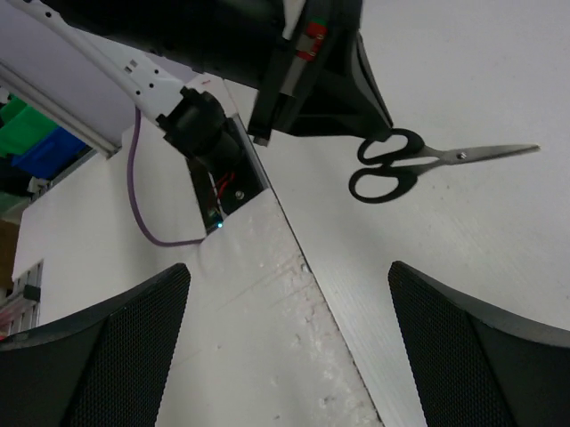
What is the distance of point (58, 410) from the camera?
66mm

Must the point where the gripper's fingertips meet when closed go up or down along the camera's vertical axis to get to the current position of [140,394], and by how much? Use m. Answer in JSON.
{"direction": "down", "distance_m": 0.033}

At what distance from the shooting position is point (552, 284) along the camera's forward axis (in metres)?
0.31

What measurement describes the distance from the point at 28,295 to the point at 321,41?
0.75 meters

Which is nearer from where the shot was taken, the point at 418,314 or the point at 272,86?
the point at 418,314

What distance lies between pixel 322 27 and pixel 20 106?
1.05m

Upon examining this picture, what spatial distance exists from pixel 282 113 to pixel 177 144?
1.039ft

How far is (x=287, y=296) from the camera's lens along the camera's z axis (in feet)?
1.39

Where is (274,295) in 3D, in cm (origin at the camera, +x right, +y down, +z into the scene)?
(-2.1, 9.5, 43.2)

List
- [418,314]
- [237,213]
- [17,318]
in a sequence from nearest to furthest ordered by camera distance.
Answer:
[418,314] → [237,213] → [17,318]

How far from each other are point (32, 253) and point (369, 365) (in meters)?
0.76

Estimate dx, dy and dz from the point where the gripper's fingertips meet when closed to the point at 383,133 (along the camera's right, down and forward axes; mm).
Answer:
(65, -77, 94)

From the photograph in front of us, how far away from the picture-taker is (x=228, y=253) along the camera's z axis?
498mm

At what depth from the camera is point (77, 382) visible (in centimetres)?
7.1

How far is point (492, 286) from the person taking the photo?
333mm

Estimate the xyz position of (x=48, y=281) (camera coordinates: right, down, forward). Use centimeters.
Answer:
(-47.5, 12.2, 67.5)

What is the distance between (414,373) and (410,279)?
32mm

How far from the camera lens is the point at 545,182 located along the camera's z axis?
0.35 m

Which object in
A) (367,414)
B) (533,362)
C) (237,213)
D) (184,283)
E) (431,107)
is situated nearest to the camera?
(533,362)

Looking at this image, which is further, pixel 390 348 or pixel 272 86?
pixel 390 348

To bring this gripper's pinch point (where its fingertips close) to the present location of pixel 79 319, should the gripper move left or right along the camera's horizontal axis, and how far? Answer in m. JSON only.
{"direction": "left", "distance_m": 0.051}

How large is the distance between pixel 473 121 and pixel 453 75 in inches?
3.38

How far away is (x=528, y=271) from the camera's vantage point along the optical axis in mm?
325

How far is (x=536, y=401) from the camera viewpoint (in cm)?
6.2

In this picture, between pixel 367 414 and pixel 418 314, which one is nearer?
pixel 418 314

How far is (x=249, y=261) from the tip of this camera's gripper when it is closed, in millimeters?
332

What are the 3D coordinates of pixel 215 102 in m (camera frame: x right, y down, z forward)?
(-0.107, -0.163, 0.489)
